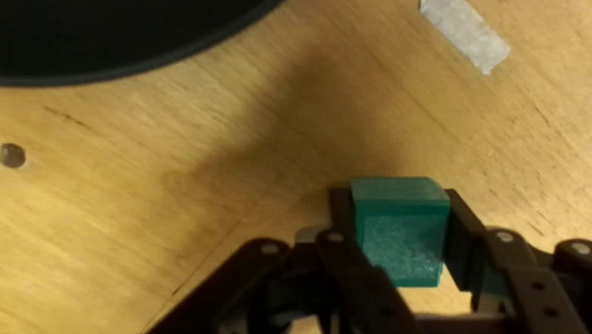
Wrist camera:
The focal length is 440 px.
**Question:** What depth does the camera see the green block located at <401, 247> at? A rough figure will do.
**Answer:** about 15 centimeters

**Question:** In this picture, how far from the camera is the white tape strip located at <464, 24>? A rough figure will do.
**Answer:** about 16 centimeters

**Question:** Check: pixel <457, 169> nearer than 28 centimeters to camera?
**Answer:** yep

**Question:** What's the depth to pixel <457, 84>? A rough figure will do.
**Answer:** about 17 centimeters

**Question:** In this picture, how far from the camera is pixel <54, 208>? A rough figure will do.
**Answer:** about 17 centimeters

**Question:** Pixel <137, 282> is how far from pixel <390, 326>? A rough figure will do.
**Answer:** about 14 centimeters

